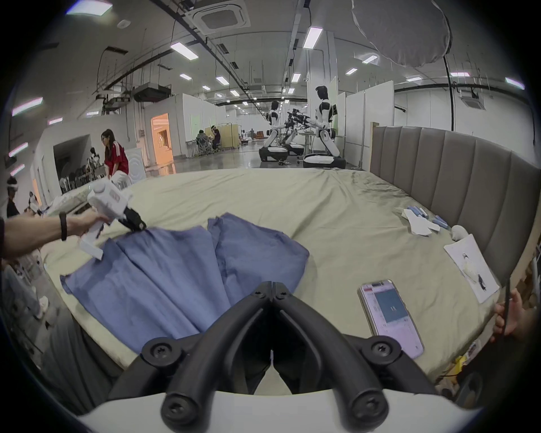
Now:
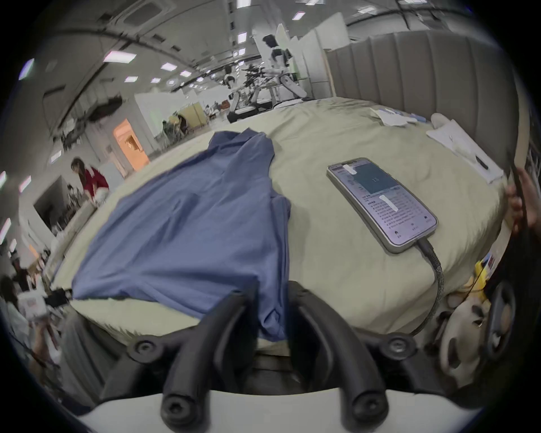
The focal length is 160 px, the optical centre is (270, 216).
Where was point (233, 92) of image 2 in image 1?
[272, 129]
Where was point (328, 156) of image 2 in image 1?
[361, 268]
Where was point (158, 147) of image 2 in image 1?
[186, 152]
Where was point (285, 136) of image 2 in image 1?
[323, 223]
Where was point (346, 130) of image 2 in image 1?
[379, 234]
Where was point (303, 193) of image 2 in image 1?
[337, 309]
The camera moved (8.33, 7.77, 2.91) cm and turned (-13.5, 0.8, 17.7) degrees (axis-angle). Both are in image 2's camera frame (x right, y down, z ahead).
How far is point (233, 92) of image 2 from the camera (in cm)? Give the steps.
Match in image 1: (272, 129)
Lens distortion: too large to triangulate
Depth ≈ 295.5 cm
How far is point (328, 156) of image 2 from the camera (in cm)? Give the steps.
Match in image 1: (361, 268)
Lens distortion: too large to triangulate
Depth ≈ 24.1 cm
